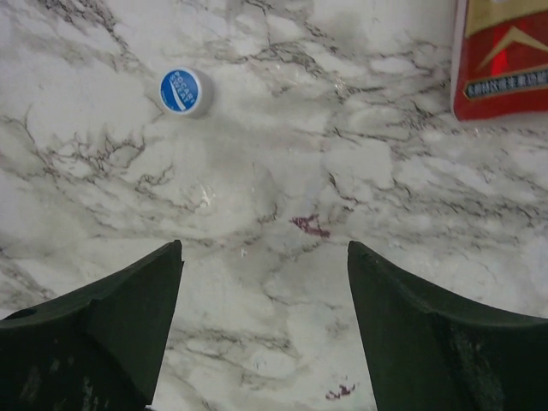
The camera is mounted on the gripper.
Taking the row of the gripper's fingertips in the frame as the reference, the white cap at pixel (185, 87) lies above it.
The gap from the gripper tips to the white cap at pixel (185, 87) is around 12 cm.
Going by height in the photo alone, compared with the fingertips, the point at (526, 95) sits higher.
